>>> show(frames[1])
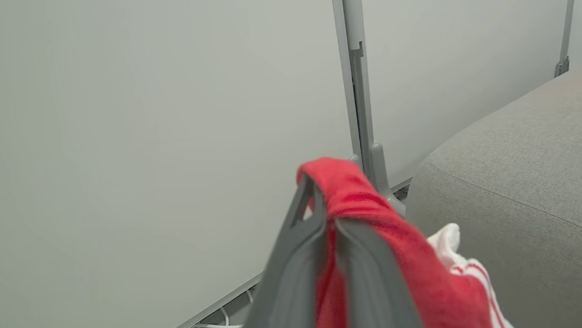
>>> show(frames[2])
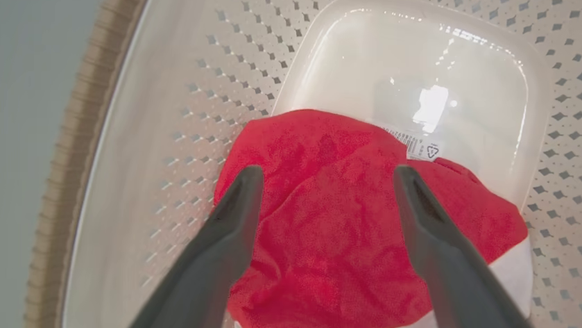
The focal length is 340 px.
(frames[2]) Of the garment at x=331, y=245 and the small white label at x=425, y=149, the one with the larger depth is the small white label.
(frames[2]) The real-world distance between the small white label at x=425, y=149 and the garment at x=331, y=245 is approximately 105 millimetres.
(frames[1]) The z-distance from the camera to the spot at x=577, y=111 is 519 millimetres.
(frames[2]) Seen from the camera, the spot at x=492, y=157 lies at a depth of 224 millimetres.
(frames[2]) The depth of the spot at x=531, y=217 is 191 millimetres.
